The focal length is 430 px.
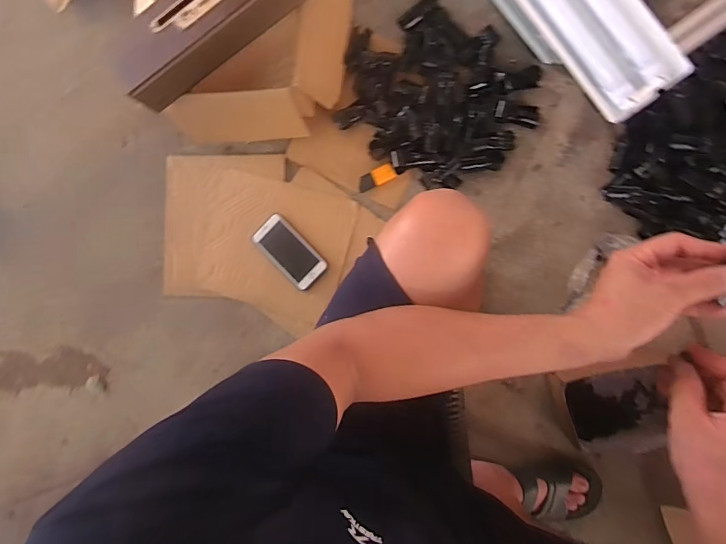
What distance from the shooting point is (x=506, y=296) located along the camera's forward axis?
85.4cm

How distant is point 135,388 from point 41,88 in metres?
0.714

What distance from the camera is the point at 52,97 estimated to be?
0.981 m

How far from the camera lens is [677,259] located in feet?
1.310

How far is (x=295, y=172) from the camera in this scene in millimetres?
886

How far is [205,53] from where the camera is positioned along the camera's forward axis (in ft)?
2.340

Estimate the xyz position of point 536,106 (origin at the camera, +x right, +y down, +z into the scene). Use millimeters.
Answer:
(324, -309, 806)

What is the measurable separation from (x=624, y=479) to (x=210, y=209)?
0.972m

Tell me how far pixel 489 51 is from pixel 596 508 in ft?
2.904

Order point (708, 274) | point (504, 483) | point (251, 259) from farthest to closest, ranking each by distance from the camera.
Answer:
point (251, 259) → point (504, 483) → point (708, 274)

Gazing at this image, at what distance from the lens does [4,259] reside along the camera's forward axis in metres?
1.062

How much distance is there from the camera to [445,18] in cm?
81.7

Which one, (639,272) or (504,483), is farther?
(504,483)

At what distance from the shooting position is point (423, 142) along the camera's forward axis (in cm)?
80.6

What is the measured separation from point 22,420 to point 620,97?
4.733ft

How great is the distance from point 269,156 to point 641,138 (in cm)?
70.1

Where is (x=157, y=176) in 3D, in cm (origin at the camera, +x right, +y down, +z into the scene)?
(-44.9, -20.8, 94.4)

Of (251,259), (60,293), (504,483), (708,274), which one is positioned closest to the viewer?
(708,274)

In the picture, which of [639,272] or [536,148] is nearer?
[639,272]

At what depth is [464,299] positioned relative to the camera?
46.5 cm

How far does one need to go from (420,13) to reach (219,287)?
68.0cm

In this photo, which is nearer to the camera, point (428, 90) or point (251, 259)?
point (428, 90)

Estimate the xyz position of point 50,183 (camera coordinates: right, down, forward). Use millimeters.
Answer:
(-729, -206, 1008)
